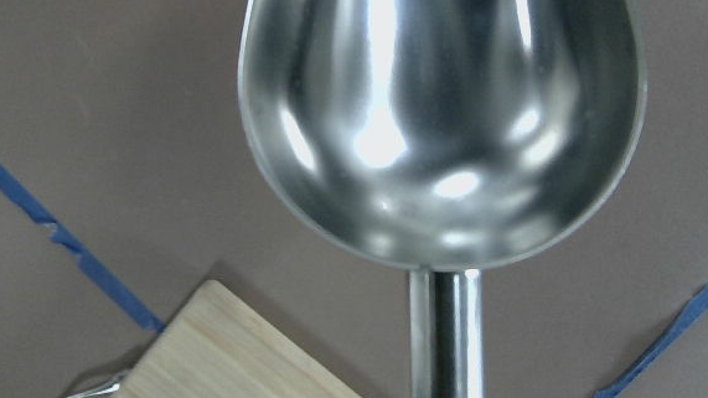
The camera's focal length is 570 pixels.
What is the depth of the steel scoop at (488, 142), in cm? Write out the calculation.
Real size ≈ 9.8 cm
Endpoints: (248, 142), (636, 142)
Apparent size = 636 - 248 = 388 px
Distance = focal length · real size / apparent size = 570 · 9.8 / 388 = 14.4 cm
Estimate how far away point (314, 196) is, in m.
0.134
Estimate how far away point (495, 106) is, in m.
0.137
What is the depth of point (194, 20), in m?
0.297
